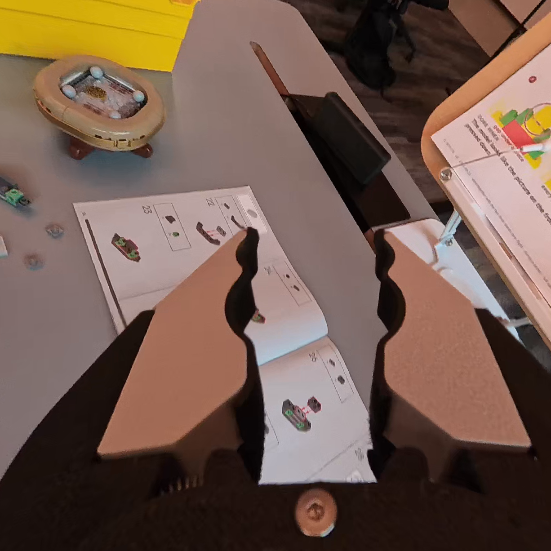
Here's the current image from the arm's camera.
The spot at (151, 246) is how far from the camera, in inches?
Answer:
About 13.7 in from the camera.
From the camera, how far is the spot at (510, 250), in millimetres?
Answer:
Somewhere near 320 mm.
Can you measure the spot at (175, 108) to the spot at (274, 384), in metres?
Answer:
Roughly 0.339 m in a straight line.
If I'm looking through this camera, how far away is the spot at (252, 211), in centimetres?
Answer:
Roughly 41.3 cm.
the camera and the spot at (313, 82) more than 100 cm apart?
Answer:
no
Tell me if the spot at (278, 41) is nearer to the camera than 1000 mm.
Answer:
yes
